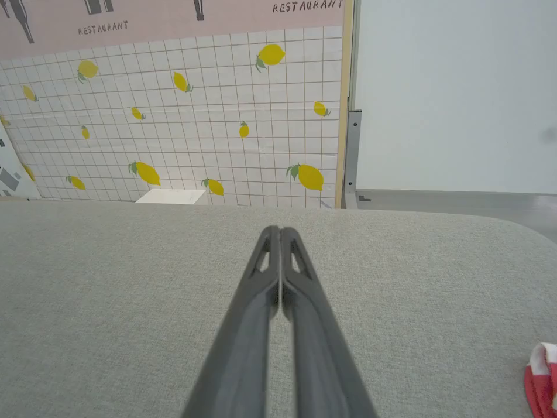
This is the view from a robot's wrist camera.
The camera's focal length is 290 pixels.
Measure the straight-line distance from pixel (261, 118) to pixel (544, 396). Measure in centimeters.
70.8 cm
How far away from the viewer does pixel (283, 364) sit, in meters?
0.216 m, roughly.
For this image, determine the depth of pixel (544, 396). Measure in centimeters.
It's roughly 19.1 cm from the lens.
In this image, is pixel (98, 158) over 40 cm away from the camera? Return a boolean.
true
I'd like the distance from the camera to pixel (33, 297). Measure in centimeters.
It's about 28.2 cm away.
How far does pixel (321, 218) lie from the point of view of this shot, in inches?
Roughly 15.4 in.
